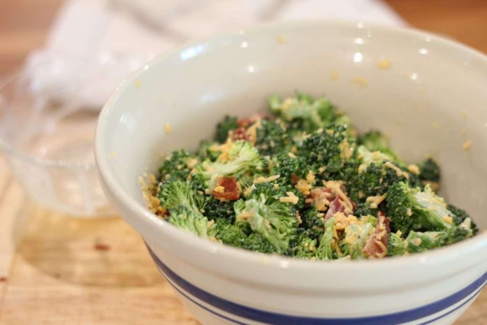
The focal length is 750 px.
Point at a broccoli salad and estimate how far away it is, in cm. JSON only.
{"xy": [306, 187], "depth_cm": 39.4}
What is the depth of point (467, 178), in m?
0.43
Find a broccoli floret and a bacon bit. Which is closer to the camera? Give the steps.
Broccoli floret: at (228, 168), depth: about 40.2 cm
Bacon bit: at (379, 238), depth: about 36.4 cm
Depths: 36.4 < 40.2
Closer: bacon bit
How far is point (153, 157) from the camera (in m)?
0.43
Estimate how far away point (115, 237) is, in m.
0.49
